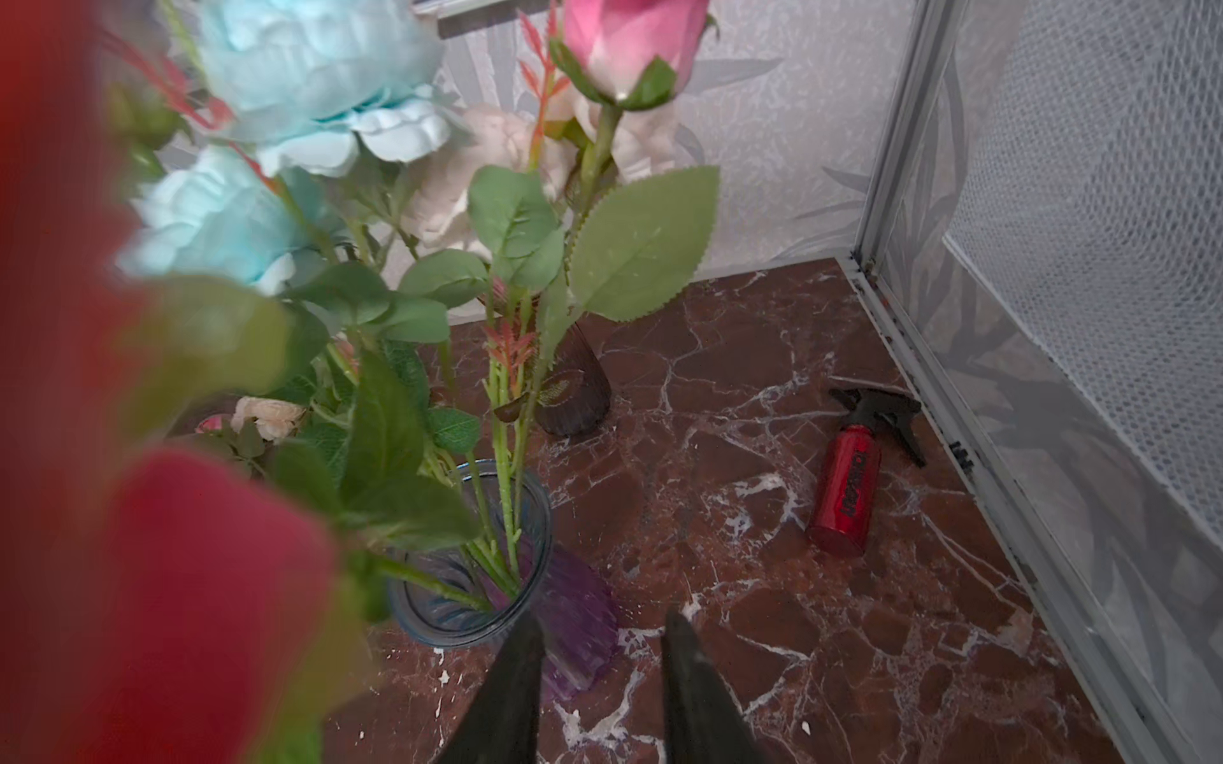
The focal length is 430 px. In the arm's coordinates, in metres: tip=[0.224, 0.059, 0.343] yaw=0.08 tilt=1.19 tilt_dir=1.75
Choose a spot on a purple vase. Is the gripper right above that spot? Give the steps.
Purple vase: at (460, 629)
Where the gripper would land: (687, 740)
Error right in the picture ≈ -0.102 m
Error up in the picture ≈ 0.034 m
Picture right, in the arm's axes = (cos(yaw), sin(yaw)) = (cos(0.08), sin(0.08)) = (0.997, 0.080)
Picture up, in the arm's axes = (-sin(yaw), cos(yaw)) = (-0.080, 0.997)
Move = error right × picture right + error up × picture up = -0.102 × (0.997, 0.080) + 0.034 × (-0.080, 0.997) = (-0.104, 0.026) m
Goal = tip + move = (0.224, 0.059) + (-0.104, 0.026) = (0.120, 0.085) m
Length of the move = √((-0.104)² + 0.026²) = 0.107 m
Lined up (within 0.02 m)? 0.107 ≥ 0.02, so no
